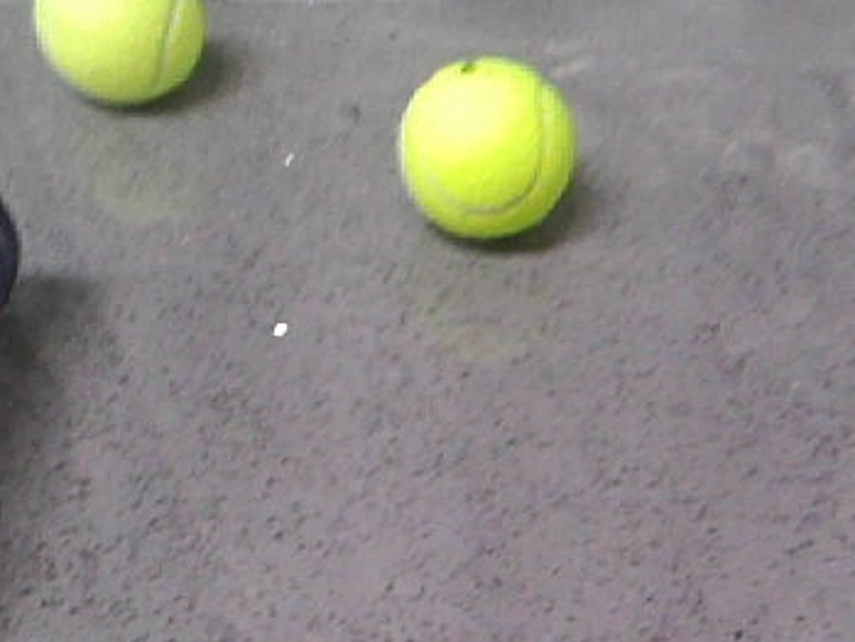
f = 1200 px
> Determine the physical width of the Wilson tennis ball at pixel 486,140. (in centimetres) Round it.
7 centimetres
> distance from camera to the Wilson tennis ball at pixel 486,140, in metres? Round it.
0.44 metres
